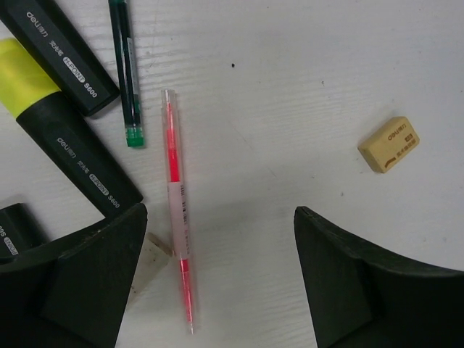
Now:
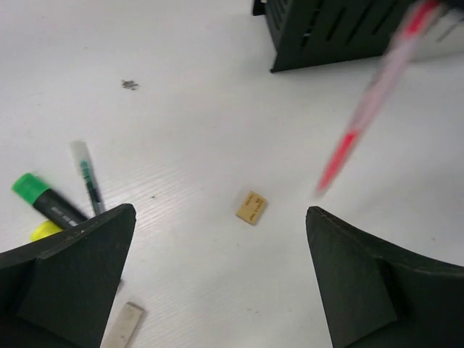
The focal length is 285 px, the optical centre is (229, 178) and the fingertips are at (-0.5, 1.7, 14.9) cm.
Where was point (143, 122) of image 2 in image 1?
out of view
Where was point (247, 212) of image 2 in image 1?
[385, 152]
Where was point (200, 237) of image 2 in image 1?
[291, 165]
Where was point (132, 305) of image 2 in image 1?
[156, 244]
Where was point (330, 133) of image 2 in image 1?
out of view
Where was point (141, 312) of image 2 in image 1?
[166, 253]
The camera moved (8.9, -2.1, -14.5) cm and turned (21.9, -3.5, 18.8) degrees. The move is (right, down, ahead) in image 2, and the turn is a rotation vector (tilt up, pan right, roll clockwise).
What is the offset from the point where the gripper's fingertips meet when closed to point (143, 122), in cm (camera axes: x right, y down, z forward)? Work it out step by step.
In image 1: out of view, so can't triangulate
Depth ≈ 35.1 cm
Right of the camera = (x − centre x) × depth / focal length = (143 − 229) × 35.1 / 285 = -10.6 cm
Down from the camera = (y − centre y) × depth / focal length = (122 − 178) × 35.1 / 285 = -6.9 cm
Offset = (right, down, depth) − fingertips = (-10.6, -6.9, 35.1) − (-0.5, 1.7, 14.9) = (-10.1, -8.6, 20.2) cm
Between the fingers? no
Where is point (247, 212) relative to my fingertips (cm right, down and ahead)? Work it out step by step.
In image 1: (385, 152)
Lens distortion: small
Corrected for the turn = (385, 152) rotated by (-21.9, 3.5, -18.8) degrees = (410, 207)
Parallax in x = 410 − 247 = 163 px
Pixels from centre = 410 − 229 = 181 px
Depth = (focal length × move right − pixels from centre × move ahead) / parallax = (285 × 8.9 − 181 × (-14.5)) / 163 = (2536.5 − (-2624.5)) / 163 = 5161 / 163 = 31.7 cm
Right of the camera = (x − centre x) × depth / focal length = (247 − 229) × 31.7 / 285 = 2.0 cm
Down from the camera = (y − centre y) × depth / focal length = (212 − 178) × 31.7 / 285 = 3.8 cm
Offset = (right, down, depth) − fingertips = (2.0, 3.8, 31.7) − (-0.5, 1.7, 14.9) = (2.5, 2.1, 16.8) cm
Between the fingers? no
